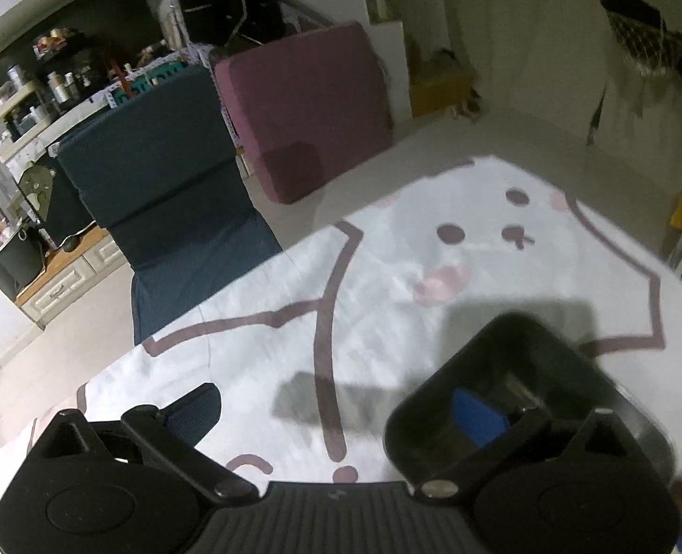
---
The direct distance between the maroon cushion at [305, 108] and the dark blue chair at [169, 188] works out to 95.7 cm.
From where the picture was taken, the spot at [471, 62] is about 218.9 cm away.
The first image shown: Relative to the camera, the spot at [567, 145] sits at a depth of 173.3 cm.
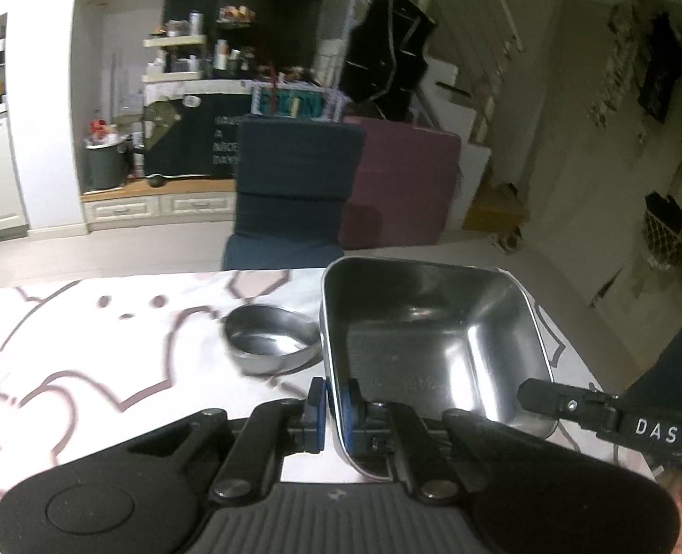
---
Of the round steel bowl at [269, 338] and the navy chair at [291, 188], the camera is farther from the navy chair.
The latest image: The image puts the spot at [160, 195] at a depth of 180.0 cm.
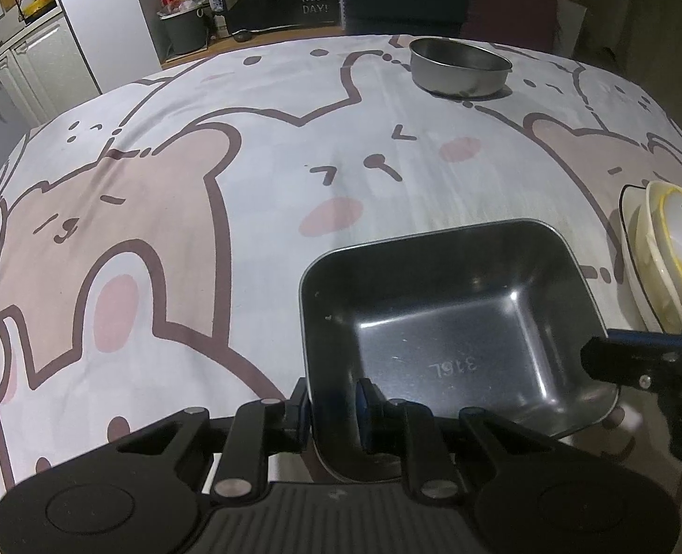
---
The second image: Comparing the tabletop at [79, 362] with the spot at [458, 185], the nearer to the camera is the tabletop at [79, 362].
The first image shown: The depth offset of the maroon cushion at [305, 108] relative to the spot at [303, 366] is 126.6 cm.
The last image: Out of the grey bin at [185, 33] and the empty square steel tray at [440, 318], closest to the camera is the empty square steel tray.
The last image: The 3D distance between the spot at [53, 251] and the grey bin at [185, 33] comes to 191.0 cm.
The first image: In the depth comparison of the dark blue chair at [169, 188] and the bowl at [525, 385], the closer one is the bowl.
